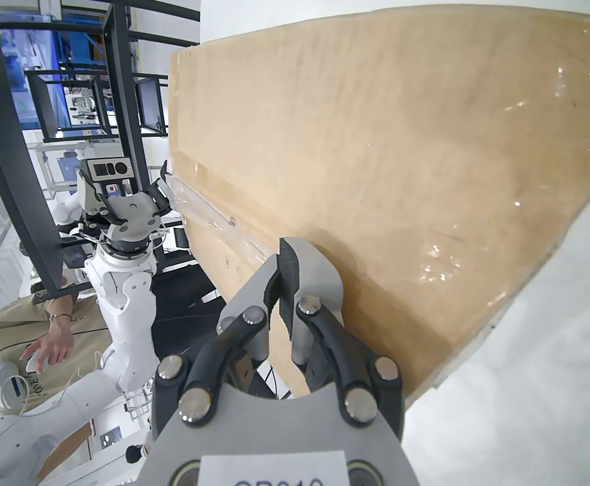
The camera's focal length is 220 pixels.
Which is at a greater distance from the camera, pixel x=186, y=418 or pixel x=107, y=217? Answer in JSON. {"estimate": "pixel x=107, y=217"}
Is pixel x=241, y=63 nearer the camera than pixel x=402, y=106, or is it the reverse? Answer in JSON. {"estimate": "pixel x=402, y=106"}
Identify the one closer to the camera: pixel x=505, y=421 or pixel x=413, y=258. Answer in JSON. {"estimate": "pixel x=413, y=258"}
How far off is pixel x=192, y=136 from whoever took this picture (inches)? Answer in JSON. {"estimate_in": 7.9}
